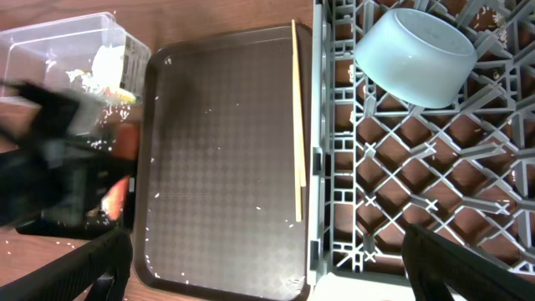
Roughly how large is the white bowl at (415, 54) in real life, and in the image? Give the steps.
Actual span: about 10.1 cm
Edge pixels: (370, 30), (462, 83)
Span in the image = sqrt((462 - 370)^2 + (83 - 30)^2) = 106 px
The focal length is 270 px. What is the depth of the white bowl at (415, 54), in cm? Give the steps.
Distance from the camera = focal length * actual span / span in the image = 270 * 10.1 / 106 = 25.7 cm
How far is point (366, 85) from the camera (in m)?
0.349
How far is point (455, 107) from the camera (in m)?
0.314
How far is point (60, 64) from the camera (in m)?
0.579
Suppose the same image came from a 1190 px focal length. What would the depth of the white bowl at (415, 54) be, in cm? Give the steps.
Distance from the camera = focal length * actual span / span in the image = 1190 * 10.1 / 106 = 113.4 cm
